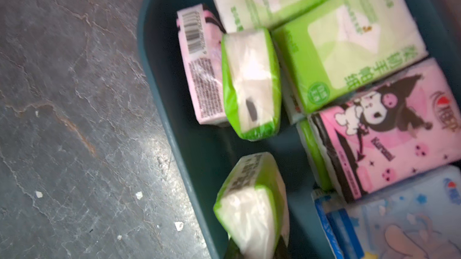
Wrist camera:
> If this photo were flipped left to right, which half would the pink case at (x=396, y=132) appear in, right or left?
left
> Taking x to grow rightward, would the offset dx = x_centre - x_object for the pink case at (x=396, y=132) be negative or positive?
negative
